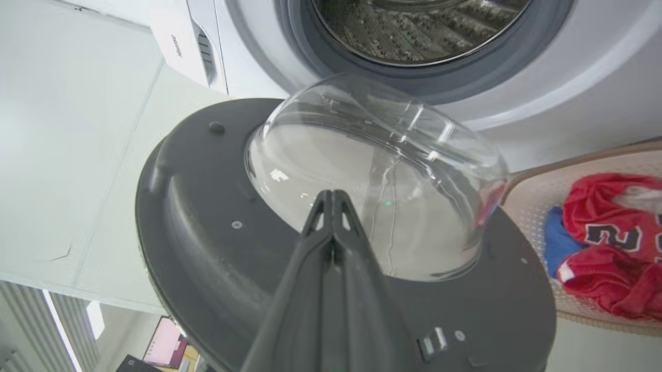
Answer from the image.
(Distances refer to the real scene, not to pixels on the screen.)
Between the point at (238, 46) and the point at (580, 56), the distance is 479 millimeters.
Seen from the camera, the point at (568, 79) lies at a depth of 335 millimeters.
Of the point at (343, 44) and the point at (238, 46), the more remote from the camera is the point at (343, 44).
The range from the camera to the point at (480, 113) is 452 millimeters.
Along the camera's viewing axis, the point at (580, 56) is 302 millimeters out.
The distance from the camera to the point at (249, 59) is 436 millimeters.
